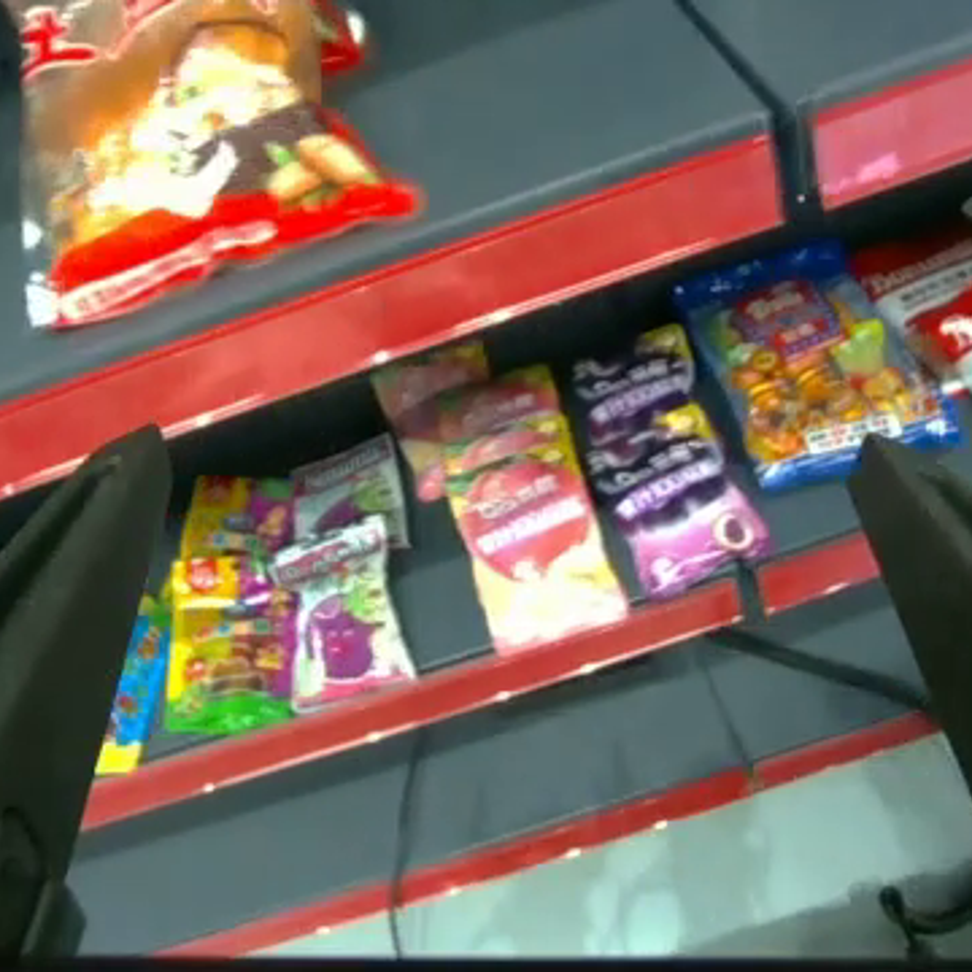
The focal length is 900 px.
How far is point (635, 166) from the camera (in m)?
0.380
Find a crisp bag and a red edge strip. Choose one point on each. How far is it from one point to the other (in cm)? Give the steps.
Crisp bag: at (195, 171), depth ≈ 38.4 cm
Red edge strip: at (700, 203), depth ≈ 38.2 cm
Offset in the image plane ≈ 21.8 cm
Depth offset = 38.4 - 38.2 = 0.2 cm
Total distance = √(offset in the image plane² + depth offset²) = √(21.8² + 0.2²) = 21.8 cm
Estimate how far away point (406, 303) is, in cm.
38.8
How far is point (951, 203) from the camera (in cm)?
83.7
